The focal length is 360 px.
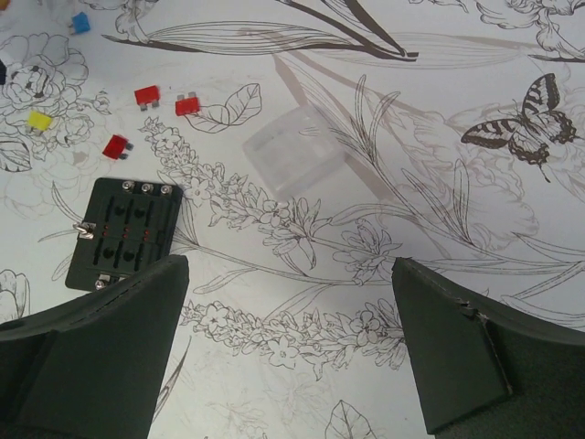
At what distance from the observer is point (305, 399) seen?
0.746 feet

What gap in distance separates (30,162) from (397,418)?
1.100 ft

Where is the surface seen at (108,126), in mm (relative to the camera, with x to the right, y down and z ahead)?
(-154, -78, 294)

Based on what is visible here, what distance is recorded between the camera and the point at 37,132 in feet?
0.979

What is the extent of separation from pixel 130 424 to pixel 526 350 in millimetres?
99

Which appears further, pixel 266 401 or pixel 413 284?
pixel 266 401

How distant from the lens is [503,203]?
250 millimetres

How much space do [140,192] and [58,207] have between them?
7.1 cm

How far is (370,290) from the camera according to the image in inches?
9.52

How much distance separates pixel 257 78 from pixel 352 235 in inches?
5.97

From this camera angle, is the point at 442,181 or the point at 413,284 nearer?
the point at 413,284

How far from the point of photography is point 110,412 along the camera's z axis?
8.7 centimetres

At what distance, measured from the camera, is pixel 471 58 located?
0.283 meters

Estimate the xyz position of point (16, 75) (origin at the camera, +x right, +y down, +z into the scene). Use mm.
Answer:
(-248, -130, 316)

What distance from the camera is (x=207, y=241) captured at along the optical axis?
0.854 feet

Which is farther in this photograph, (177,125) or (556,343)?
(177,125)

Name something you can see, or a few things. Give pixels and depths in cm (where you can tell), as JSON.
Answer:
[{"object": "clear plastic cover", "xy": [292, 151]}, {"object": "fuse box", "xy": [129, 233], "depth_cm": 24.5}]

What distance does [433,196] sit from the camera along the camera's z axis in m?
0.255
